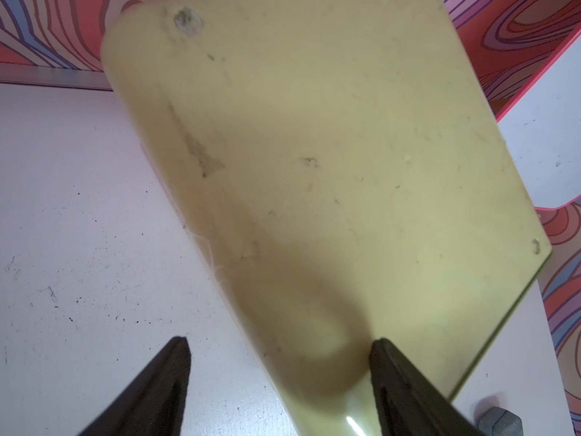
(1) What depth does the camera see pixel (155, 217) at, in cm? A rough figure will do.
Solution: ~28 cm
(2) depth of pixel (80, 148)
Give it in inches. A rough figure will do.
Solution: ~10 in
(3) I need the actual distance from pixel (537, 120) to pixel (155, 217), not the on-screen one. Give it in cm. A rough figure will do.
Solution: ~47 cm
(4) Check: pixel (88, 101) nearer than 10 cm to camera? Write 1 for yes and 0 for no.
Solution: 0
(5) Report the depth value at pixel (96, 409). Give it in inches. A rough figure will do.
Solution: ~9 in
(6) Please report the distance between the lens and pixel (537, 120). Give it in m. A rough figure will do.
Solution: ~0.30 m
